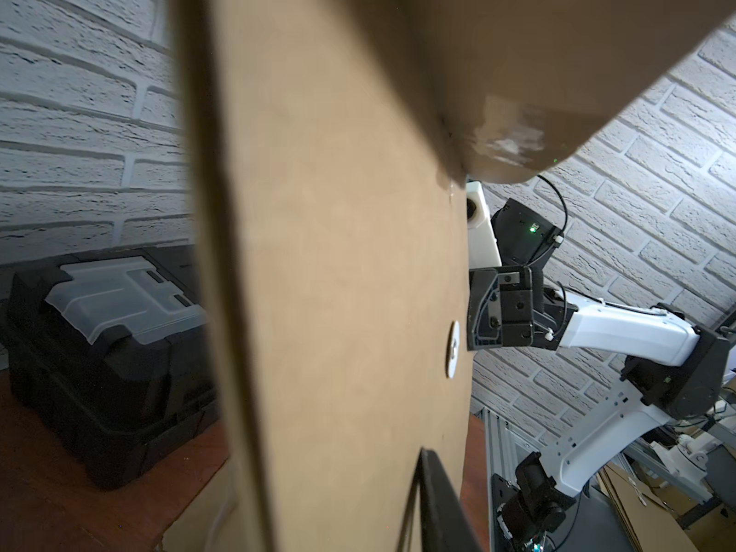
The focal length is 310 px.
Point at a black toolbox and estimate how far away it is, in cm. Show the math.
Location: (99, 323)
Edges: (84, 253), (131, 479)
Span in the image = √((131 - 84)² + (479 - 253)²) = 231 px
Actual span ≈ 23.7 cm
Distance from the camera = focal length · actual span / span in the image = 310 · 23.7 / 231 = 31.8 cm
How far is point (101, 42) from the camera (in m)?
0.336
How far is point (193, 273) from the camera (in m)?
0.409
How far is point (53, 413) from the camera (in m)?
0.333
